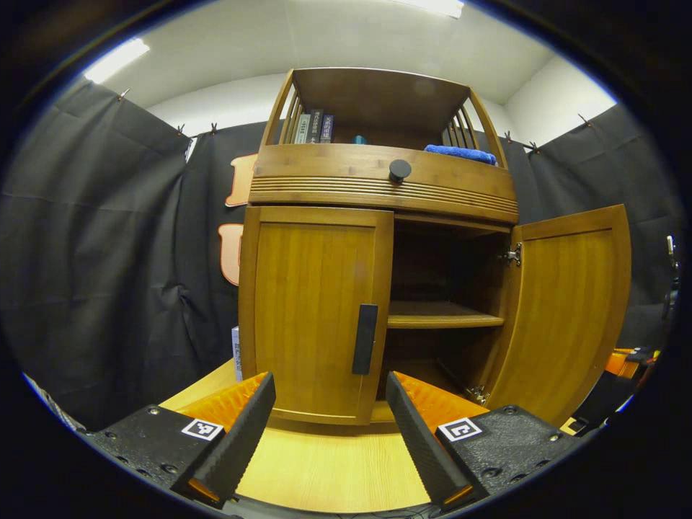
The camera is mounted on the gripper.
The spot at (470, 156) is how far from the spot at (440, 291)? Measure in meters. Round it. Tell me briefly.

The distance is about 0.52 m.

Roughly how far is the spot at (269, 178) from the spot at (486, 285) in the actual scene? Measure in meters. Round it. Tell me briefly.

Straight line: 0.59 m.

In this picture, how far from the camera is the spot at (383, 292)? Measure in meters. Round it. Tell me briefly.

That's 0.41 m.

